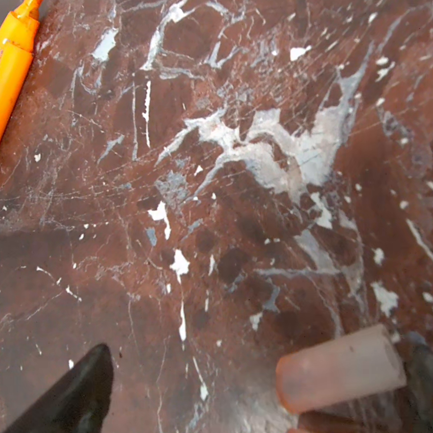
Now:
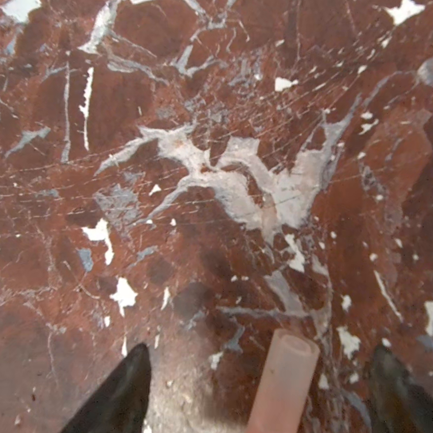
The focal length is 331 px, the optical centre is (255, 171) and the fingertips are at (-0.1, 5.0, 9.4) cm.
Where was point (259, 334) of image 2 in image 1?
[293, 294]
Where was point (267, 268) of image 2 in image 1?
[296, 228]
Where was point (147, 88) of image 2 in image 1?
[188, 86]
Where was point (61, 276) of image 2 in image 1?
[136, 252]
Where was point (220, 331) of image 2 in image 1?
[258, 293]
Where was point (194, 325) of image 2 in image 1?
[236, 288]
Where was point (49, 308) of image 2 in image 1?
[128, 279]
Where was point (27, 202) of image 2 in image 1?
[111, 196]
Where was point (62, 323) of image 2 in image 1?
[137, 292]
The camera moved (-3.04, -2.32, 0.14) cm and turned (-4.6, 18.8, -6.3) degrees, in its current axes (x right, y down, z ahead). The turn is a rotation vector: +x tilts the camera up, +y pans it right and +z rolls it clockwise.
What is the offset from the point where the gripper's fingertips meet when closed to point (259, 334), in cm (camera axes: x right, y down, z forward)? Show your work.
In image 1: (293, 294)
Lens distortion: small
Without the rotation = (293, 294) rotated by (4.6, -18.8, 6.3) degrees = (171, 264)
Disparity in x = 171 - 259 = -88 px
Pixels from centre = 171 - 255 = -84 px
Depth = (focal length * move right - pixels from centre * move ahead) / disparity = (331 * (-3.04) - (-84) * 0.14) / (-88) = (-1006.24 - (-11.76)) / (-88) = -994.48 / (-88) = 11.3 cm
Right of the camera ≈ 0.1 cm
Down from the camera ≈ 5.2 cm
Offset = (right, down, depth) - fingertips = (0.1, 5.2, 11.3) - (-0.1, 5.0, 9.4) = (0.2, 0.2, 1.9) cm
Would the fingertips close on that exact spot? no
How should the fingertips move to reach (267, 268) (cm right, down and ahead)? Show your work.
In image 1: (296, 228)
Lens distortion: small
Without the rotation = (296, 228) rotated by (4.6, -18.8, 6.3) degrees = (181, 200)
Disparity in x = 181 - 267 = -86 px
Pixels from centre = 181 - 255 = -74 px
Depth = (focal length * move right - pixels from centre * move ahead) / disparity = (331 * (-3.04) - (-74) * 0.14) / (-86) = (-1006.24 - (-10.36)) / (-86) = -995.88 / (-86) = 11.6 cm
Right of the camera ≈ 0.4 cm
Down from the camera ≈ 3.2 cm
Offset = (right, down, depth) - fingertips = (0.4, 3.2, 11.6) - (-0.1, 5.0, 9.4) = (0.5, -1.8, 2.2) cm
Would the fingertips close on that exact spot? no
